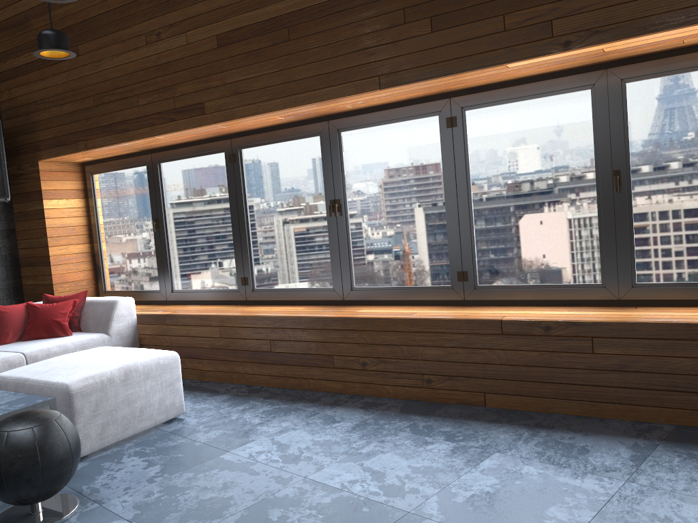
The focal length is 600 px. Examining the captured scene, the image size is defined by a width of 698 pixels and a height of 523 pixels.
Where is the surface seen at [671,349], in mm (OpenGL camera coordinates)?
(1626, -451, -3046)

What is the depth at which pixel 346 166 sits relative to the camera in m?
4.45

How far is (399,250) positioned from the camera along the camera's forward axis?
4.30 metres

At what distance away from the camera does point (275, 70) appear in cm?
412

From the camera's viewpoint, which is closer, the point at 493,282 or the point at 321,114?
the point at 493,282

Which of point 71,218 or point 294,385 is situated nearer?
point 294,385

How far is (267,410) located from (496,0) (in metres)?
2.80

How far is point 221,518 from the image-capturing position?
98.0 inches

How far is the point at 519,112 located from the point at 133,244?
12.3ft

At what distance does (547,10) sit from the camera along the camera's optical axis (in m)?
3.18

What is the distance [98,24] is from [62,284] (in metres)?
2.40

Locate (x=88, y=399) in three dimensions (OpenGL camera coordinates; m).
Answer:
(-1.41, -0.76, -3.29)

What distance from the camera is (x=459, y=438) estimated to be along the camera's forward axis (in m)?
3.13

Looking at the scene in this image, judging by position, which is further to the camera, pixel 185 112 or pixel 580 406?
pixel 185 112

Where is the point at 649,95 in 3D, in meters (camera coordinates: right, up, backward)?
(1.69, 0.93, -3.40)

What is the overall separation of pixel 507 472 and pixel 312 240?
2.48 metres

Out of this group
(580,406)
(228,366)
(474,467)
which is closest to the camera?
(474,467)

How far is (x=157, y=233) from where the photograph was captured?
5536 mm

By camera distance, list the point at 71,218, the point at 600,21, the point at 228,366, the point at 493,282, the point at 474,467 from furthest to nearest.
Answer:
the point at 71,218
the point at 228,366
the point at 493,282
the point at 600,21
the point at 474,467

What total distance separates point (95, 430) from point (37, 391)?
386 millimetres

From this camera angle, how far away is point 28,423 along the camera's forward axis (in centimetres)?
253

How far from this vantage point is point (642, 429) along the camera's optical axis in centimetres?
305

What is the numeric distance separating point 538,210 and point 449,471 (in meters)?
1.79
